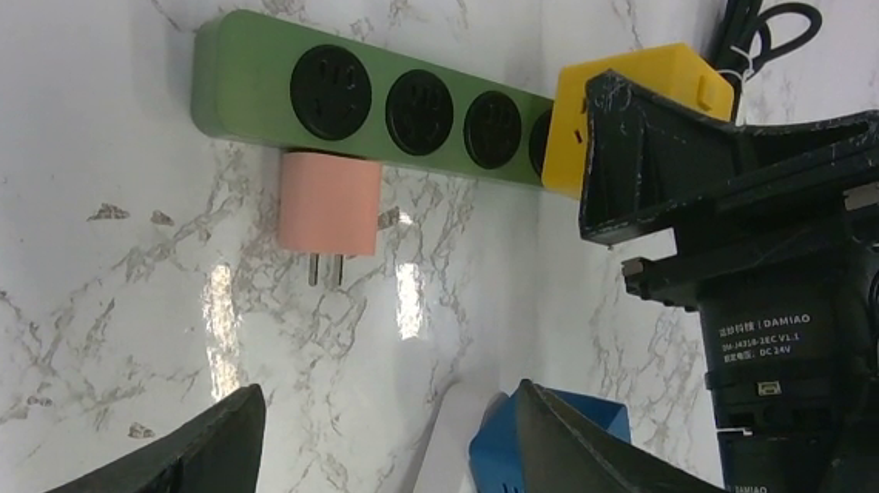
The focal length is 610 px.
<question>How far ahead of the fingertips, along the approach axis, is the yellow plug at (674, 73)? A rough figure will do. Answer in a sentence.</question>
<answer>Projected onto the approach axis, the distance from the fingertips to the yellow plug at (674, 73) comes to 16 cm.</answer>
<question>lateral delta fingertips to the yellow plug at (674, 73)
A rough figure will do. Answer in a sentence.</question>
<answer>The left/right displacement of the yellow plug at (674, 73) relative to the tool tip is 12 cm to the right.</answer>
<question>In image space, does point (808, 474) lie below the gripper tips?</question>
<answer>Yes.</answer>
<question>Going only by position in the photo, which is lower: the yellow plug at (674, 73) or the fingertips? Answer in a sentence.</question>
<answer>In the photo, the fingertips appear lower than the yellow plug at (674, 73).</answer>
